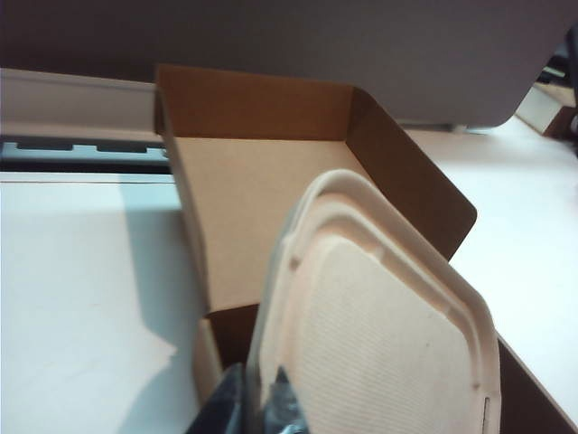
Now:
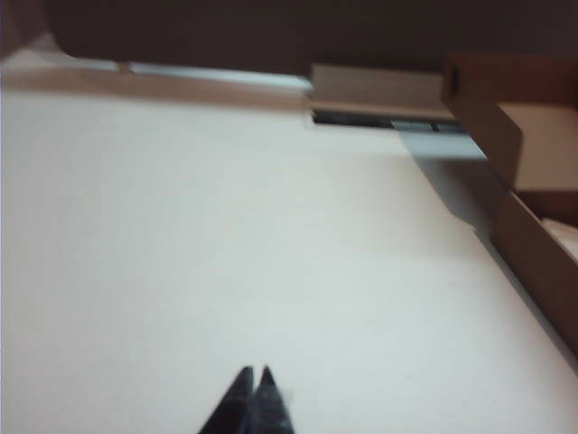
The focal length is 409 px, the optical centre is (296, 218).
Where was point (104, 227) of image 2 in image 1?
out of view
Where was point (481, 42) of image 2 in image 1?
[240, 39]
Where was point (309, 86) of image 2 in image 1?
out of view
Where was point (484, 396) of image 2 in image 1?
out of view
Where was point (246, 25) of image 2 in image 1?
out of view
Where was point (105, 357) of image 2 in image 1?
out of view
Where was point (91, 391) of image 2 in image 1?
out of view
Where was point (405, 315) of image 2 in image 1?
out of view
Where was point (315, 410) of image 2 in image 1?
out of view
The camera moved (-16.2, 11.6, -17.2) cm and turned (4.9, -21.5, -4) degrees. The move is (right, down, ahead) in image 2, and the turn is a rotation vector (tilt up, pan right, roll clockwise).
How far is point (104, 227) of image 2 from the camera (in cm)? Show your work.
In image 1: out of view, so can't triangulate
Estimated depth: about 39.8 cm
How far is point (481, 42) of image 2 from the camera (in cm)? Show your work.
In image 1: (240, 39)
Lens distortion: small
With the camera's turn undone = (240, 39) rotated by (-4.9, 21.5, 4) degrees = (407, 78)
Shift in x = 407 - 481 = -74 px
Pixels from centre = 407 - 296 = 111 px
Depth = (focal length * move right - pixels from centre * move ahead) / shift = (409 * (-16.2) - 111 * (-17.2)) / (-74) = (-6625.8 - (-1909.2)) / (-74) = -4716.6 / (-74) = 63.7 cm
